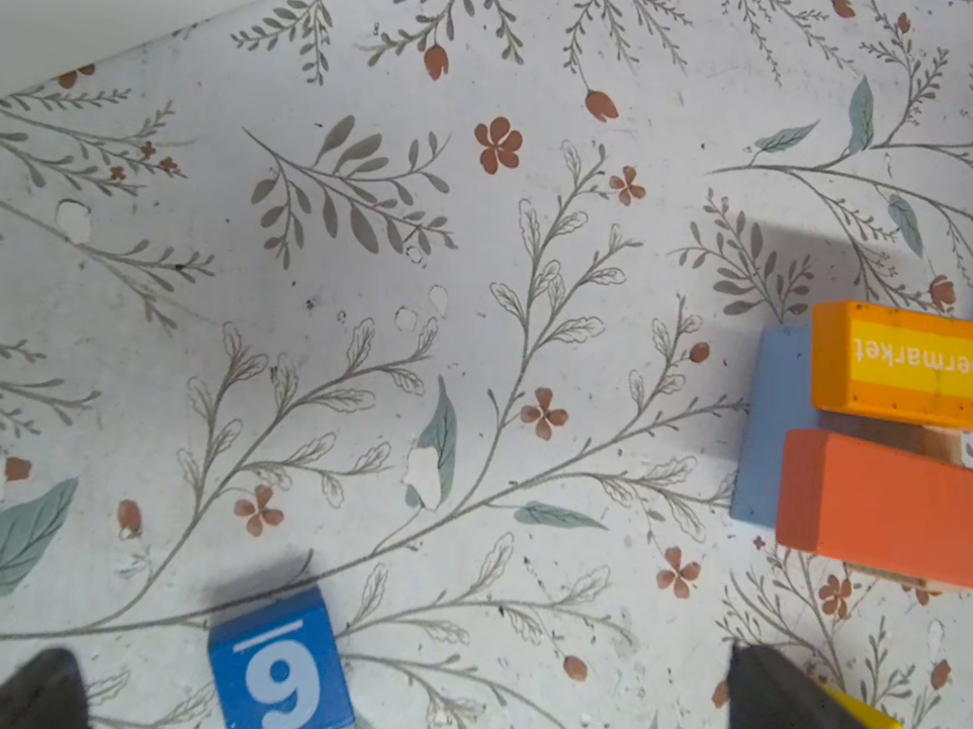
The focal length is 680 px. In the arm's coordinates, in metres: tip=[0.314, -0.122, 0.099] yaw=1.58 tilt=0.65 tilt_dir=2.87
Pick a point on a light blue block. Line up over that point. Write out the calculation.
Light blue block: at (272, 652)
Where the gripper would land: (334, 554)
Gap right in the picture ≈ -0.016 m
Gap up in the picture ≈ -0.018 m
Picture right, in the arm's axes = (cos(yaw), sin(yaw)) = (cos(1.58), sin(1.58)) = (-0.009, 1.000)
Picture up, in the arm's axes = (-sin(yaw), cos(yaw)) = (-1.000, -0.009)
Move = gap right × picture right + gap up × picture up = -0.016 × (-0.009, 1.000) + (-0.018) × (-1.000, -0.009) = (0.018, -0.016) m
Target = tip + move = (0.314, -0.122) + (0.018, -0.016) = (0.332, -0.138) m
Length of the move = √(0.018² + (-0.016)²) = 0.024 m
Lined up to begin with (within 0.02 m)? 0.024 ≥ 0.02, so no
